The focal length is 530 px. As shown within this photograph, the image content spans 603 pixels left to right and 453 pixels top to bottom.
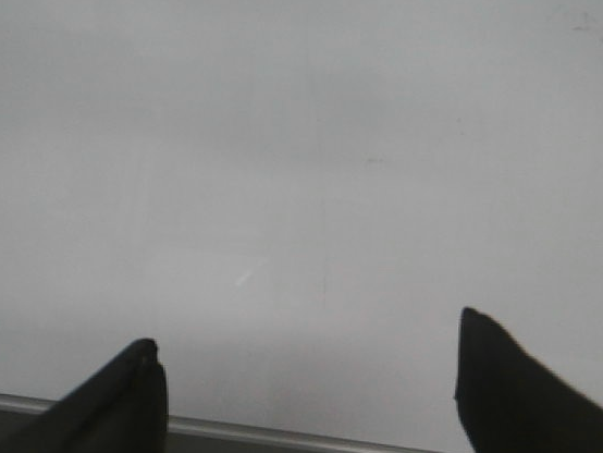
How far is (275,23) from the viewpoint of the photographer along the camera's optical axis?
11.41 inches

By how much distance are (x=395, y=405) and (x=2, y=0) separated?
37.2cm

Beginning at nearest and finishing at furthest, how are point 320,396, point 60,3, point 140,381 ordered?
point 140,381, point 60,3, point 320,396

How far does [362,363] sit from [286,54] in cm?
22.8

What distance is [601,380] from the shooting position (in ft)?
1.269

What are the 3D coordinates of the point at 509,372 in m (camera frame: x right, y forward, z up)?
(0.036, 0.092, -0.025)

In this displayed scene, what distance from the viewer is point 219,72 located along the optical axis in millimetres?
305

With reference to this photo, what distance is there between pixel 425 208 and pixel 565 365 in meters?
0.163

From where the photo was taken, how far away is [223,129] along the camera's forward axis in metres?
0.321

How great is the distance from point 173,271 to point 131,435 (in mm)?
285

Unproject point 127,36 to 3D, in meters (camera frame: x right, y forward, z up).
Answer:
(-0.096, 0.299, 0.105)

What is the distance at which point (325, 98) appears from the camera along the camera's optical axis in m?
0.307

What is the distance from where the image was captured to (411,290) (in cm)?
36.5

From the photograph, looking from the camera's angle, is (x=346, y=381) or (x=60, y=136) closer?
(x=60, y=136)

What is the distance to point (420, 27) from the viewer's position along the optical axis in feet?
0.935

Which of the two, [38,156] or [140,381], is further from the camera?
[38,156]

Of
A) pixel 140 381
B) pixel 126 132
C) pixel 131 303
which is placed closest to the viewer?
pixel 140 381

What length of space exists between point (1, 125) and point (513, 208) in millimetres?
318

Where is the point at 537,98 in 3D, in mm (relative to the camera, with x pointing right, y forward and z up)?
(130, 298, 71)

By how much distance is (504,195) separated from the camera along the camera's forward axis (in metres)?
0.327

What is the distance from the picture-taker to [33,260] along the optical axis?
380mm

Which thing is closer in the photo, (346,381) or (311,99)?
(311,99)

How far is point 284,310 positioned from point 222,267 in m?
0.055
